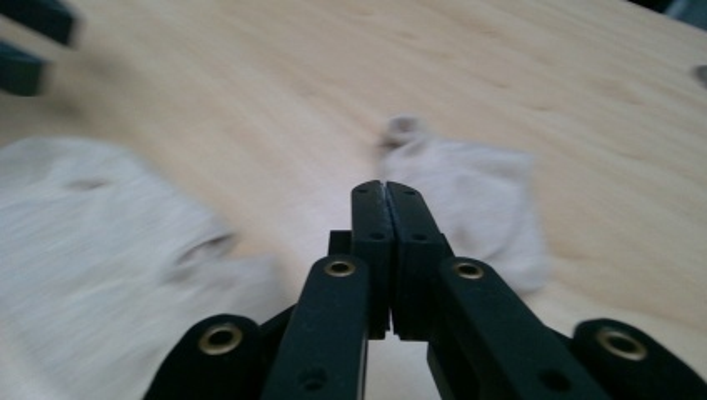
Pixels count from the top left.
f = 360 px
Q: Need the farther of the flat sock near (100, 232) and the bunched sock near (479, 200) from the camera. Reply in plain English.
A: In terms of distance to the camera, between the flat sock near (100, 232) and the bunched sock near (479, 200) the larger belongs to the bunched sock.
